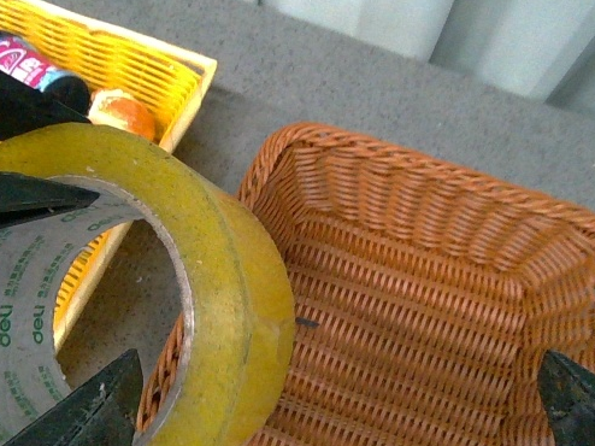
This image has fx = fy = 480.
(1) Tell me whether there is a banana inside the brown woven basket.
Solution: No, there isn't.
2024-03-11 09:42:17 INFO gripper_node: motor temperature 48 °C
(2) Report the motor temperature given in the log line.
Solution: 48 °C
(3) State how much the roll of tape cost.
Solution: Can't tell from the photo.
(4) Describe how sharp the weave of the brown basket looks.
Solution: Slightly soft, but still visible.
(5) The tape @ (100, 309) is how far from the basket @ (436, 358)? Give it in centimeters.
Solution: 23.0cm
